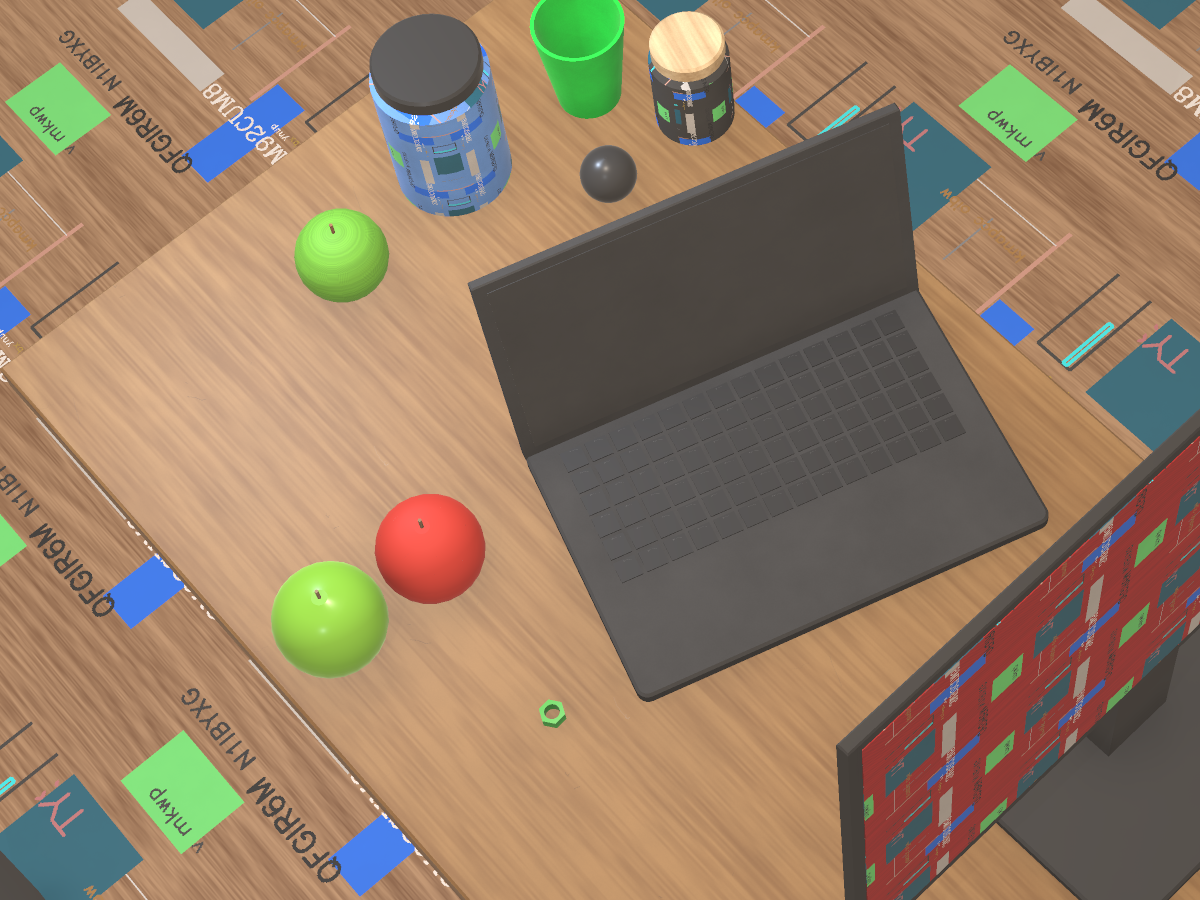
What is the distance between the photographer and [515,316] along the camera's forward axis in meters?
1.714

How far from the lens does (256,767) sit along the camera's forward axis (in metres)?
2.593

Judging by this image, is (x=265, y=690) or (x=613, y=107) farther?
(x=265, y=690)

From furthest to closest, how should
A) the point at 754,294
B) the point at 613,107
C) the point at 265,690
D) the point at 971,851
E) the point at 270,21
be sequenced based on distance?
the point at 270,21 > the point at 265,690 > the point at 613,107 > the point at 754,294 > the point at 971,851

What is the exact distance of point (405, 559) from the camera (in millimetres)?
1744

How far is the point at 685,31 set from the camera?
1.881 m

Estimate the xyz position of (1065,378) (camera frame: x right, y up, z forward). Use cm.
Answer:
(48.7, 7.5, 270.3)

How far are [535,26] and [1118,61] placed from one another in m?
1.156

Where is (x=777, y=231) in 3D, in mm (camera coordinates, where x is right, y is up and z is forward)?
(120, 148, 1753)

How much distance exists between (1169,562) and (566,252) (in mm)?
473

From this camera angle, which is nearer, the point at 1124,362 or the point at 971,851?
the point at 971,851

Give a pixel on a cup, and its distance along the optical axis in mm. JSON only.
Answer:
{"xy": [581, 52], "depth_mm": 1978}

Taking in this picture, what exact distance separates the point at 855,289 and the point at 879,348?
1.81 inches

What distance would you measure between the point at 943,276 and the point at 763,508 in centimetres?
104.0

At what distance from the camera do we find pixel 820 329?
185.1 cm

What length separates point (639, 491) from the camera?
1.807 meters

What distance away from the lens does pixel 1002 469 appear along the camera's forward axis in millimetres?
1787

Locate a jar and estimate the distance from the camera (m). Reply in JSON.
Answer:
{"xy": [691, 78], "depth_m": 1.873}

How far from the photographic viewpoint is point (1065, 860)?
5.437 ft
